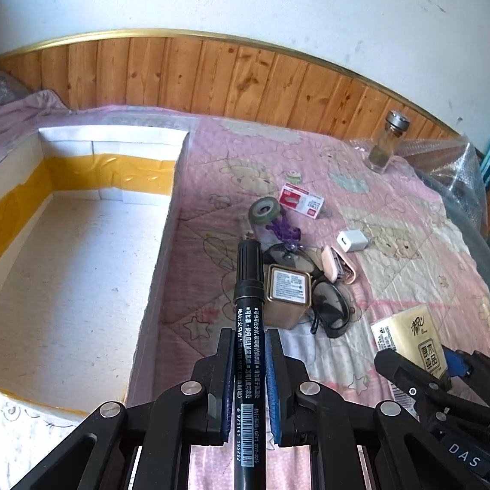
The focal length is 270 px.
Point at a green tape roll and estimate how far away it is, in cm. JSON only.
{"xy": [264, 209], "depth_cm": 38.7}
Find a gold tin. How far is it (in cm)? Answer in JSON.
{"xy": [289, 293], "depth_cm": 26.0}
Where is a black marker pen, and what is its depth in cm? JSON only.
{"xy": [248, 310], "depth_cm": 12.0}
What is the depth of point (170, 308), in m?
0.27
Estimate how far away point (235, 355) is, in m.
0.11
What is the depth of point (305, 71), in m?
0.54
